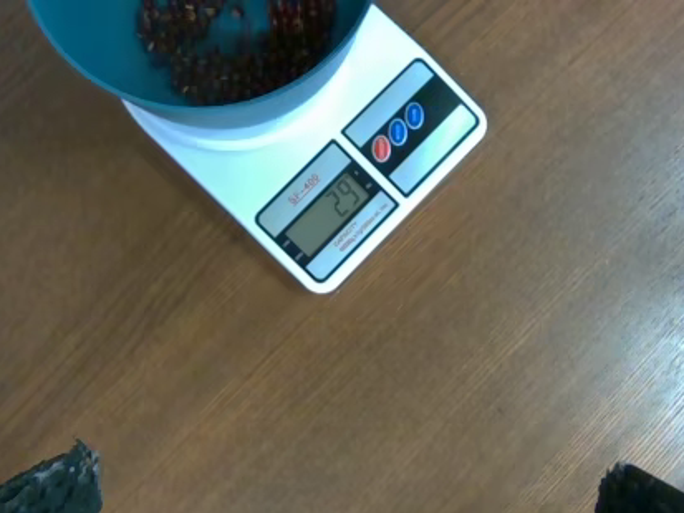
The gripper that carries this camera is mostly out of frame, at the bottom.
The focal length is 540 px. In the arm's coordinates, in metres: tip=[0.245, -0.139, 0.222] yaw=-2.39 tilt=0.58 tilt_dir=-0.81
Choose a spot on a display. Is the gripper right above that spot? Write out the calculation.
Display: at (343, 197)
Spot straight below the gripper: (356, 401)
Offset right in the image ≈ -0.009 m
Offset up in the image ≈ 0.121 m
Image right, in the arm's axes = (cos(yaw), sin(yaw)) = (cos(-2.39), sin(-2.39)) = (-0.731, -0.683)
Image up, in the arm's axes = (-sin(yaw), cos(yaw)) = (0.683, -0.731)
Move = offset right × image right + offset up × image up = -0.009 × (-0.731, -0.683) + 0.121 × (0.683, -0.731) = (0.089, -0.082) m
Goal = tip + move = (0.245, -0.139) + (0.089, -0.082) = (0.334, -0.221) m
Length of the move = √(0.089² + (-0.082)²) = 0.121 m
Lined up (within 0.02 m)? 0.121 ≥ 0.02, so no
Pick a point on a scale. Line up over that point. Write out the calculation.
Scale: at (320, 174)
Spot straight below the gripper: (356, 401)
Offset right in the image ≈ -0.023 m
Offset up in the image ≈ 0.134 m
Image right, in the arm's axes = (cos(yaw), sin(yaw)) = (cos(-2.39), sin(-2.39)) = (-0.731, -0.683)
Image up, in the arm's axes = (-sin(yaw), cos(yaw)) = (0.683, -0.731)
Move = offset right × image right + offset up × image up = -0.023 × (-0.731, -0.683) + 0.134 × (0.683, -0.731) = (0.108, -0.082) m
Goal = tip + move = (0.245, -0.139) + (0.108, -0.082) = (0.353, -0.221) m
Length of the move = √(0.108² + (-0.082)²) = 0.136 m
Lined up to begin with (within 0.02 m)? 0.136 ≥ 0.02, so no
